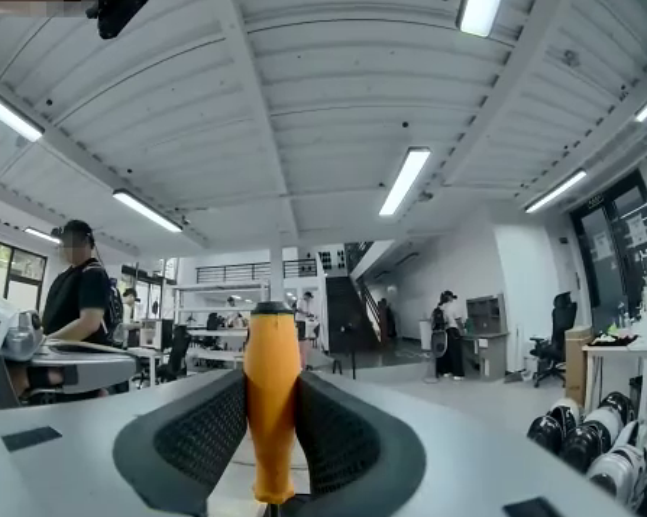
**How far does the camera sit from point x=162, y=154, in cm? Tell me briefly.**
Point x=162, y=154 is at a depth of 178.5 cm.

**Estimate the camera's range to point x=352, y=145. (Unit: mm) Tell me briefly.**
The distance between the lens and point x=352, y=145 is 2196 mm.

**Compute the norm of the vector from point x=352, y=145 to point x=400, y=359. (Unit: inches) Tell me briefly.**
The 3D distance between point x=352, y=145 and point x=400, y=359 comes to 149.9 in.

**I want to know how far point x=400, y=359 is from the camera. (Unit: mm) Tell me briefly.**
Measured from the camera, point x=400, y=359 is 4075 mm away.

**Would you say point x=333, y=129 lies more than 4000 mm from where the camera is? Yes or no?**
no

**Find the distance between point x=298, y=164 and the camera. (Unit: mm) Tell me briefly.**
In this image, the depth of point x=298, y=164 is roughly 2387 mm.

